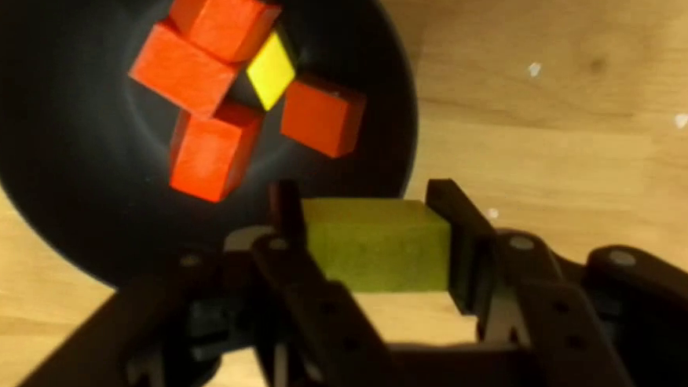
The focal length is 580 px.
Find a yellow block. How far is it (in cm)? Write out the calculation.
Position in the image: (272, 72)
Edge pixels: (254, 58), (288, 83)
Apparent span = √((288 − 254)² + (83 − 58)²) = 42 px
Actual span ≈ 1.8 cm
Distance from the camera = focal length × actual span ÷ apparent span = 580 × 1.8 ÷ 42 = 24.9 cm
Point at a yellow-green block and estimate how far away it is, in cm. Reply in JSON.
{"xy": [377, 248], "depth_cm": 14.7}
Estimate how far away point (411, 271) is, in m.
0.15
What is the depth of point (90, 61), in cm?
26.8
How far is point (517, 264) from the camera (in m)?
0.12
